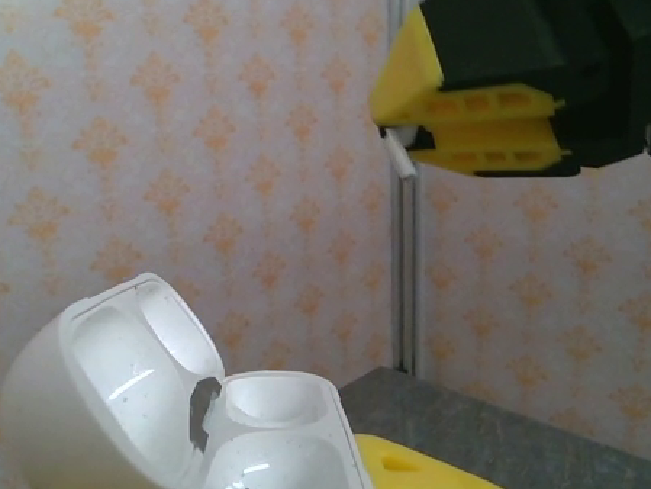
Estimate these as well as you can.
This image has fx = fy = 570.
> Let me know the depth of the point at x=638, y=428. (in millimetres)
769 millimetres.
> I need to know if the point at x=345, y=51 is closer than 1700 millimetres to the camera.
Yes.
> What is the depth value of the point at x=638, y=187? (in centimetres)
71.3 centimetres.
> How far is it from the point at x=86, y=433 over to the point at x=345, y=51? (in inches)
31.6 inches.
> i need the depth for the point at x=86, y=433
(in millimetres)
53 millimetres.
